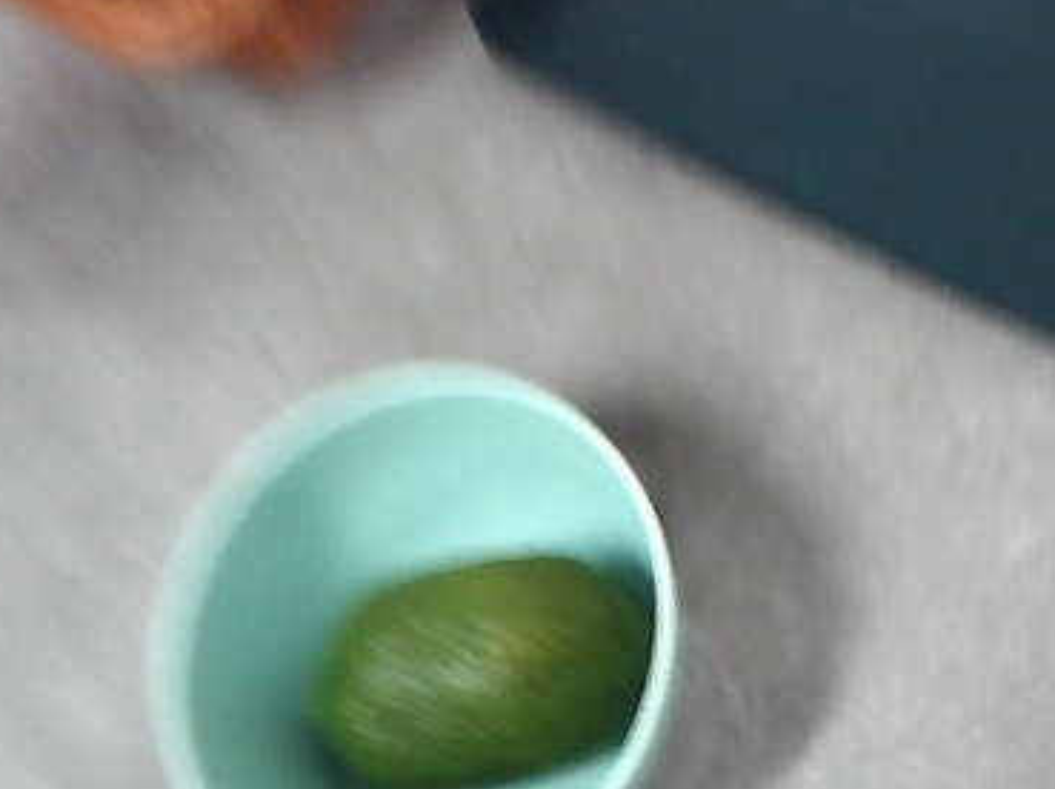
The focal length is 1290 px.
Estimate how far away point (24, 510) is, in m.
0.389
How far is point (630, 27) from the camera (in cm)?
35.7
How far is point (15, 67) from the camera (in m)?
0.445
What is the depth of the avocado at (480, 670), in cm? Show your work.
Actual size ≈ 4.8 cm
Edge pixels: (460, 567), (503, 780)
Size in pixels = √((503 − 460)² + (780 − 567)²) = 217 px
Depth = focal length × actual size / size in pixels = 1290 × 4.8 / 217 = 28.5 cm
